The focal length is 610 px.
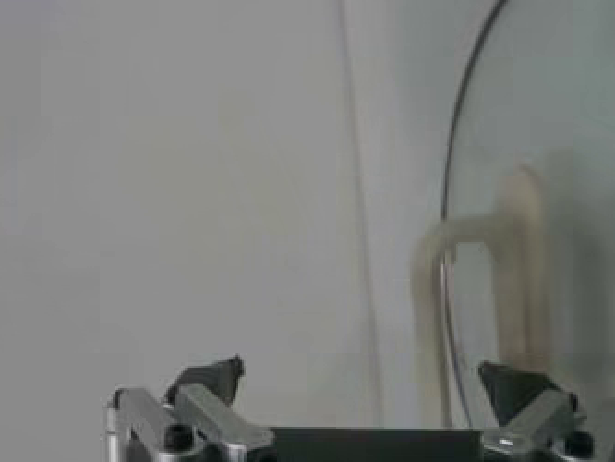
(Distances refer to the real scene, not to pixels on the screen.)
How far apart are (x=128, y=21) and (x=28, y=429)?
38.3cm

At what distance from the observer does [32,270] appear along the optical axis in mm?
561

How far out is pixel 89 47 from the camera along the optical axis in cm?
56.9

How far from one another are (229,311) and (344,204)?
0.149 meters

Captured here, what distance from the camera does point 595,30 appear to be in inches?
8.66

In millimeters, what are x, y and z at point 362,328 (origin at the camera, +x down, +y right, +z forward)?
(94, 54, 589)

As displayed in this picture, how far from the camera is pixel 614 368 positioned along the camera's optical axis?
0.236 metres

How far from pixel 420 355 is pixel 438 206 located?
13.2cm

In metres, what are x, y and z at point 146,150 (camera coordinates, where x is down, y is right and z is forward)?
(-0.075, -0.149, 0.573)

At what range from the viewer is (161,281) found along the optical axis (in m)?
0.573

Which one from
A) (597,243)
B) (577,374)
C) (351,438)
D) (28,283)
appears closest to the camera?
(351,438)

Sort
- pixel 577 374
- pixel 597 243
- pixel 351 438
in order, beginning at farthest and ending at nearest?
pixel 577 374 → pixel 597 243 → pixel 351 438

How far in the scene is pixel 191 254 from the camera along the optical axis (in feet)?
1.891

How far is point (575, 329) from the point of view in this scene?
266 millimetres

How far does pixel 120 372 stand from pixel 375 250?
0.850 feet

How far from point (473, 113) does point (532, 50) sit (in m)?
0.065

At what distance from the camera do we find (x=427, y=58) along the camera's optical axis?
0.381 m

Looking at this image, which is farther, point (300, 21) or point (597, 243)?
point (300, 21)

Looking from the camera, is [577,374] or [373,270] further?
[373,270]

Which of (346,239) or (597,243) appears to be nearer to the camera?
(597,243)

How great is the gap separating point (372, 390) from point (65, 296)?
0.299 metres

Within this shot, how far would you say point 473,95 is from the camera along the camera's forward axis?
1.056 feet

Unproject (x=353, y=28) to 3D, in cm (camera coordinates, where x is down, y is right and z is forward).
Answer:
(-18.1, 4.2, 54.2)
